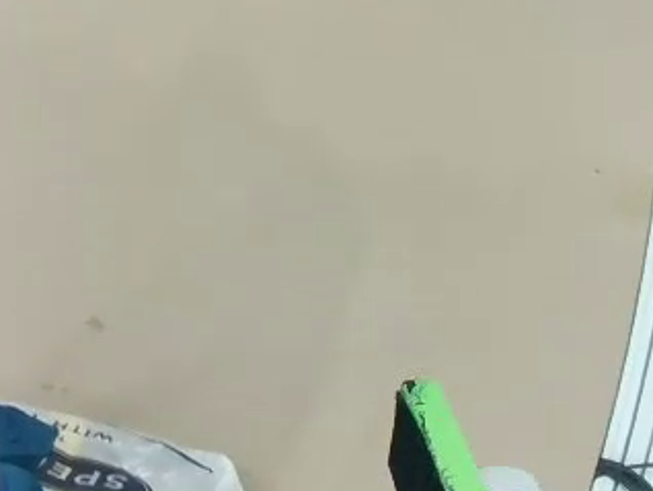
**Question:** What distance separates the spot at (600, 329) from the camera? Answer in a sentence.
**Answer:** In camera coordinates, the spot at (600, 329) has a depth of 0.576 meters.

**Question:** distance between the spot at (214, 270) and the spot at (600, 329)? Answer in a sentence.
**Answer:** A straight line from the spot at (214, 270) to the spot at (600, 329) would be 0.311 meters long.

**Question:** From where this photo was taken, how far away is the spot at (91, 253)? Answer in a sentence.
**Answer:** The distance between the camera and the spot at (91, 253) comes out to 0.528 meters.

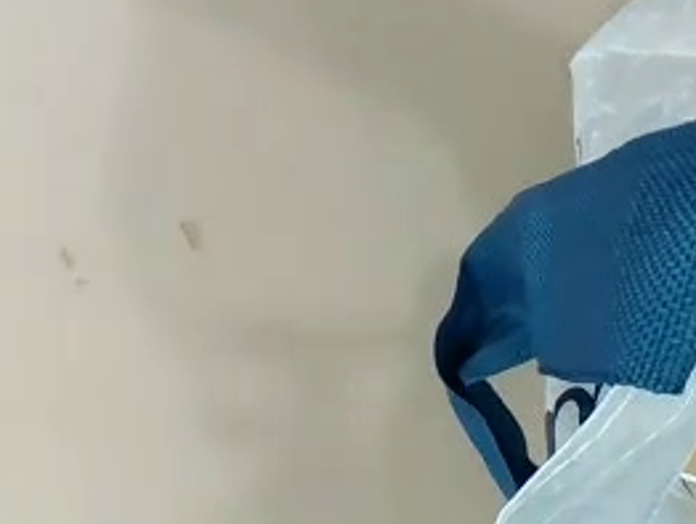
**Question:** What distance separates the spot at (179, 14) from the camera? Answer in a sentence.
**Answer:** In camera coordinates, the spot at (179, 14) has a depth of 0.419 meters.

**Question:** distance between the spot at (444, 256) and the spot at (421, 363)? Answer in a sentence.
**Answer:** A straight line from the spot at (444, 256) to the spot at (421, 363) would be 0.044 meters long.

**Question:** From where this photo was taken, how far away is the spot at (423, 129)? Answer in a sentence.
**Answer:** The distance between the camera and the spot at (423, 129) comes out to 0.396 meters.

